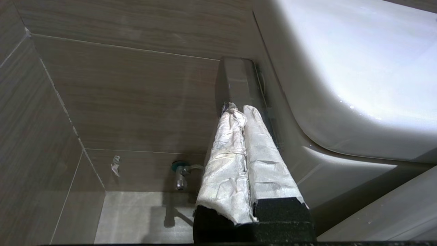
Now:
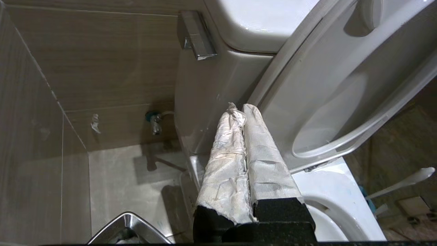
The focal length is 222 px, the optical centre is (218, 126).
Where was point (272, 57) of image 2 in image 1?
[395, 166]
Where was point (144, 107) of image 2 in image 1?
[172, 155]
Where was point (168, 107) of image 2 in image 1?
[199, 160]
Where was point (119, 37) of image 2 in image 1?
[152, 78]
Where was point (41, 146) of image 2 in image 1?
[34, 193]
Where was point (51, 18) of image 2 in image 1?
[78, 51]
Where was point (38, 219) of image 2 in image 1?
out of view
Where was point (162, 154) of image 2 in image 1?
[184, 209]
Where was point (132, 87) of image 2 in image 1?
[161, 133]
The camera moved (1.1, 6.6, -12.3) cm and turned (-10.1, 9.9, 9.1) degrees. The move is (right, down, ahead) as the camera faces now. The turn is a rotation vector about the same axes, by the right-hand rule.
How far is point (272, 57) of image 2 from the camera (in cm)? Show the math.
Same point in image 1: (395, 166)
Lens distortion: small
With the camera's turn undone = (395, 166) rotated by (10.1, -9.9, -9.1) degrees = (339, 102)
Shift in x = 339 - 272 = 67 px
Pixels from centre = 339 - 218 = 121 px
Depth = (focal length * move right - pixels from centre * move ahead) / shift = (222 * 1.1 - 121 * (-12.3)) / 67 = (244.2 - (-1488.3)) / 67 = 1732.5 / 67 = 25.9 cm
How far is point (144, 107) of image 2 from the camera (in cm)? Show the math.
Same point in image 1: (172, 155)
Lens distortion: small
With the camera's turn undone = (172, 155) rotated by (10.1, -9.9, -9.1) degrees = (133, 127)
Shift in y = 127 - 107 = 20 px
Pixels from centre = 127 - 126 = 1 px
Depth = (focal length * move down - pixels from centre * move ahead) / shift = (222 * 6.6 - 1 * (-12.3)) / 20 = (1465.2 - (-12.3)) / 20 = 1477.5 / 20 = 73.9 cm
